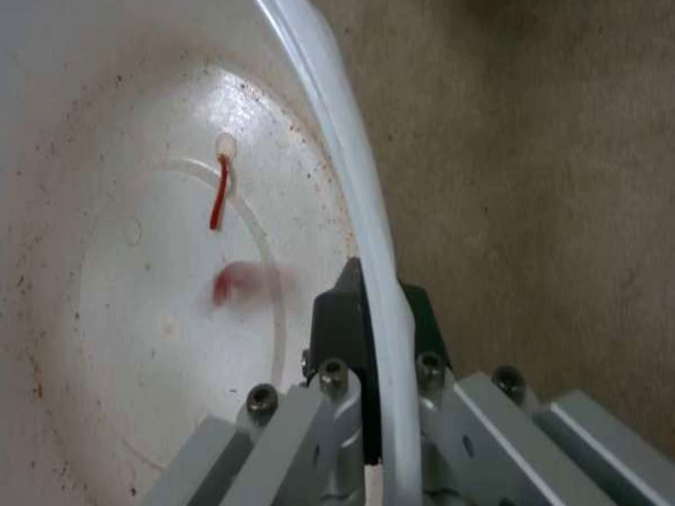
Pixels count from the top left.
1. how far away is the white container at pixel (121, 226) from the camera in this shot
7.4 in.
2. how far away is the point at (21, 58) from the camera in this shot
6.0 in.
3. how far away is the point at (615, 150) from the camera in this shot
23.5 in.
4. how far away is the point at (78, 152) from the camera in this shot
7.1 in.
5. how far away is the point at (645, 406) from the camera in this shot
24.2 in.
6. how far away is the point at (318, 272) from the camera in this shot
6.8 in.
